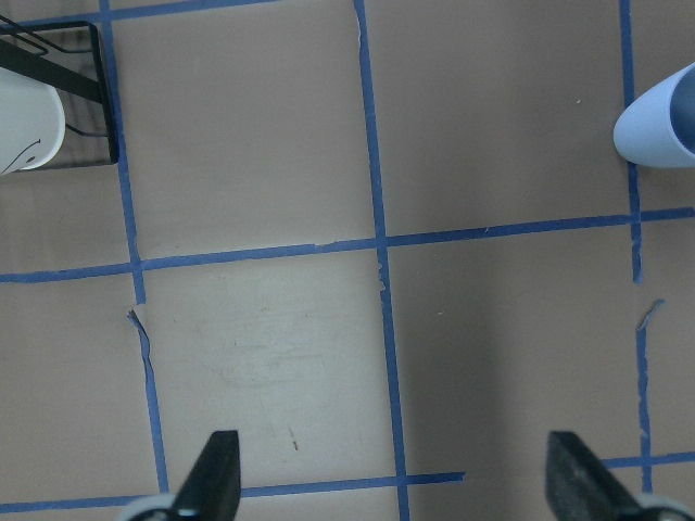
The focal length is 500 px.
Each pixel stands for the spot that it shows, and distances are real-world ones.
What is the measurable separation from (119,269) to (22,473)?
242 mm

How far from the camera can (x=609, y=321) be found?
48.6cm

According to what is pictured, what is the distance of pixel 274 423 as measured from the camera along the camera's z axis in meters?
0.51

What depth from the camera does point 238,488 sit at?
0.15 m

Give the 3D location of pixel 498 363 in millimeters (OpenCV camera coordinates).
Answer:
(144, 102, 493)

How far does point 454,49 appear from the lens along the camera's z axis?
469 mm

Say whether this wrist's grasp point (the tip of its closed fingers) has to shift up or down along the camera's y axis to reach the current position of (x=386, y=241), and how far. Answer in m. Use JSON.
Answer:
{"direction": "up", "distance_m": 0.076}

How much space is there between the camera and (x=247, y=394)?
1.653 ft

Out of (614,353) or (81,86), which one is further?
(614,353)

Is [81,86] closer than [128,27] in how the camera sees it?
Yes

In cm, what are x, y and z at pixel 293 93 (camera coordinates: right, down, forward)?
(-5.6, -15.7, 47.7)

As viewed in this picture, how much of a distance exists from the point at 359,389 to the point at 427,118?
0.889 ft

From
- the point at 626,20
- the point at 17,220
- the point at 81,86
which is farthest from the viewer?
the point at 17,220

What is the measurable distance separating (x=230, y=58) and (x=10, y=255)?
0.29 metres

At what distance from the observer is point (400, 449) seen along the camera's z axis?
50.4 centimetres

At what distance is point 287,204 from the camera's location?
486mm

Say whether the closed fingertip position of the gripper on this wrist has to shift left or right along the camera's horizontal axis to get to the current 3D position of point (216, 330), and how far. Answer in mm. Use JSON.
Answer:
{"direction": "left", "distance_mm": 147}

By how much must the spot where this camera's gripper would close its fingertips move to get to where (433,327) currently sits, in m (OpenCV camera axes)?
(0.068, 0.008, 0.332)

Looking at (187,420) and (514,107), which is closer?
(514,107)

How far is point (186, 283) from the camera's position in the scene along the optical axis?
0.50 metres

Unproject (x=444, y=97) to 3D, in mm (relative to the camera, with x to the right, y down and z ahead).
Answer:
(87, -153, 473)

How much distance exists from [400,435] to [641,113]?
0.36m

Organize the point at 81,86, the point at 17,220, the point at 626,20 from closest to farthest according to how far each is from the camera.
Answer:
the point at 81,86 < the point at 626,20 < the point at 17,220

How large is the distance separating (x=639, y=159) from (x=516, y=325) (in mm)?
186

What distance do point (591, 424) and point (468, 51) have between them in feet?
1.25

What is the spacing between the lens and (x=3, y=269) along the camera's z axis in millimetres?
500

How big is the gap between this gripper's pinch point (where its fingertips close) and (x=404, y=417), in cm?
35.7
